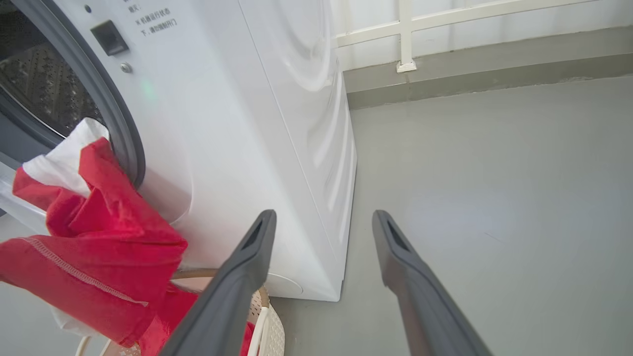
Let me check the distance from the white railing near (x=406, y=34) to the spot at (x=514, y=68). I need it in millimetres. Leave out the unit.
403
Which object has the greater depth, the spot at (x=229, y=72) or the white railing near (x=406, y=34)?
white railing near (x=406, y=34)
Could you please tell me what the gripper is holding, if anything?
Nothing; it appears empty.
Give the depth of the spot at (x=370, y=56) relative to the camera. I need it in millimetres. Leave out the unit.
1028
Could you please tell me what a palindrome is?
A palindrome is a word or phrase that reads the same forwards and backwards.
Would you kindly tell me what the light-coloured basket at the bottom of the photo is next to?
The basket is next to the white machine.
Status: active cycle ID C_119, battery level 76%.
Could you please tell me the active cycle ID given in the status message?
C_119
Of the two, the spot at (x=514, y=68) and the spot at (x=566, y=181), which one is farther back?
spot at (x=514, y=68)
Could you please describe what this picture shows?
A robot gripper is in front of a white front-loading machine with red and white fabric at its round opening, on a smooth grey floor with a white railing behind.
